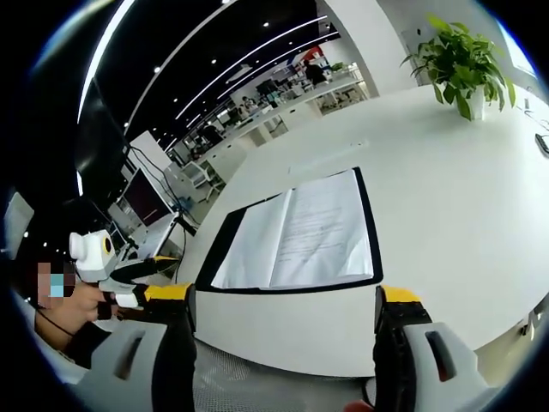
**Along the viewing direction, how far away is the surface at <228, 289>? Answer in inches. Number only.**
14.9

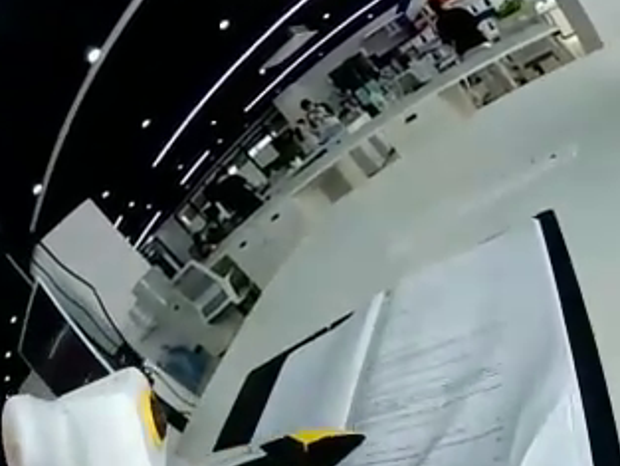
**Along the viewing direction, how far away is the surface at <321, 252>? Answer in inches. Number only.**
34.9

